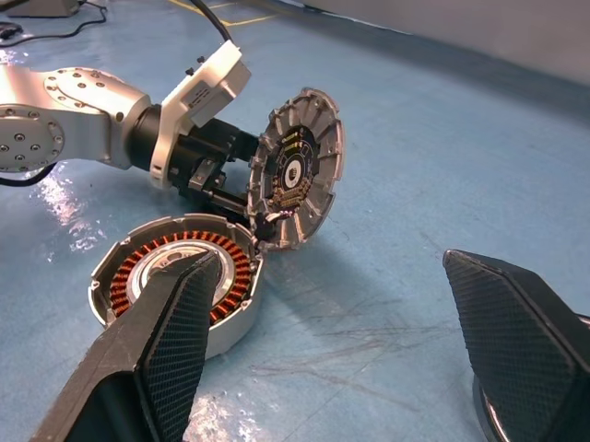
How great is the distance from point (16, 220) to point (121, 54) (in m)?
0.445

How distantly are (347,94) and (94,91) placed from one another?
1.029ft

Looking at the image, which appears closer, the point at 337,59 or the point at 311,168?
the point at 311,168

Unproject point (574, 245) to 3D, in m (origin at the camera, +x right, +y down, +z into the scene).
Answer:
(0.217, 0.019, 0.273)

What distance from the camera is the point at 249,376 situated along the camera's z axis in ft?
0.642

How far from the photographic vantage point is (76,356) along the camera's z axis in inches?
7.95

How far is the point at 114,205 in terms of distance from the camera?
298 millimetres

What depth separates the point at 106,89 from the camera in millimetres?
256

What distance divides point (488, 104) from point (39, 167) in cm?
48.0

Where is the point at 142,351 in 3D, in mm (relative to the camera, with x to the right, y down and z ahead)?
(-25, 22, 62)

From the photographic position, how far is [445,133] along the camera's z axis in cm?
39.5

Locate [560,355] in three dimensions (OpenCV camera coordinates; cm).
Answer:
(4.6, 2.3, 6.1)

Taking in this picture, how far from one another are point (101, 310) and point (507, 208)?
310 mm

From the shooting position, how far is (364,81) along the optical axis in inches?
19.79

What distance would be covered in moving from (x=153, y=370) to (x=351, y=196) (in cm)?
26.3

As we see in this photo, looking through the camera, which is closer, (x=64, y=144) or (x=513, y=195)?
(x=64, y=144)

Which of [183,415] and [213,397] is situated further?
[213,397]

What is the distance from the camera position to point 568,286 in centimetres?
24.3

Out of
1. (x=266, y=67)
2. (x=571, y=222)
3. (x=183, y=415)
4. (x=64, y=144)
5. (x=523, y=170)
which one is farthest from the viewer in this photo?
(x=266, y=67)

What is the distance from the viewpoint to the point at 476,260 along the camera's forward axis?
88 mm

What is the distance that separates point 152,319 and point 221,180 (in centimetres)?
20.8

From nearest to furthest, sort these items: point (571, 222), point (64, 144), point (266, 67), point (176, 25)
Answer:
point (64, 144)
point (571, 222)
point (266, 67)
point (176, 25)

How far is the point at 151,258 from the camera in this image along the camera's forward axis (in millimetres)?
218
